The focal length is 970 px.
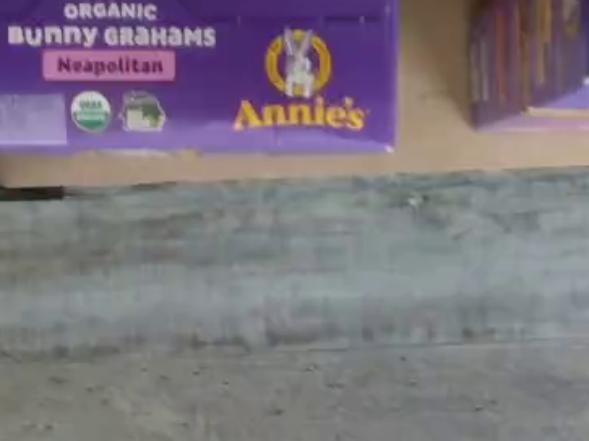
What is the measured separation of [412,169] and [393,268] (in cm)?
8.3

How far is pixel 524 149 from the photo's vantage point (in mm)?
432

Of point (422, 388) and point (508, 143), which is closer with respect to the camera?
point (508, 143)

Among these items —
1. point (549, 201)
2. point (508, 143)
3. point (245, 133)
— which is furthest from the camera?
point (549, 201)

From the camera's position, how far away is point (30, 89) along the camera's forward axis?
234mm

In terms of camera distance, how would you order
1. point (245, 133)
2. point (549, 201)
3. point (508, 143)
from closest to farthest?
point (245, 133) → point (508, 143) → point (549, 201)

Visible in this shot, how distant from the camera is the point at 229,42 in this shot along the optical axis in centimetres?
23.2

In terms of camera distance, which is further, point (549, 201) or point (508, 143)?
point (549, 201)

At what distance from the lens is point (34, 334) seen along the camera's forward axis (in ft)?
1.680

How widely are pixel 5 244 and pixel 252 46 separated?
31.8 cm

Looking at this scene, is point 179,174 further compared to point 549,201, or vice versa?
point 549,201

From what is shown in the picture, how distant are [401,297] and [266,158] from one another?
0.120m

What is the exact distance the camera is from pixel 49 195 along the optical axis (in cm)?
50.3

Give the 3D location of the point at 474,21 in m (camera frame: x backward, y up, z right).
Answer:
(-0.416, 0.085, 0.077)

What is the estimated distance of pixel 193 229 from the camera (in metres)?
0.508

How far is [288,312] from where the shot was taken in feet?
1.659

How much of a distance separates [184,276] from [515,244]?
0.171 m

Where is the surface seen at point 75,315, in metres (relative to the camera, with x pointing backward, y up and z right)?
(-0.511, -0.049, -0.114)

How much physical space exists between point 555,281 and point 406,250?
0.077 m

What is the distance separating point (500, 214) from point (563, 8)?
25.1cm

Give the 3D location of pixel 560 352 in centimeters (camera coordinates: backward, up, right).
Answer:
(-49.9, -6.7, 13.5)

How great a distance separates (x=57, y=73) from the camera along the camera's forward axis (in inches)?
9.19

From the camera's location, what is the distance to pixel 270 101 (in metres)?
0.233
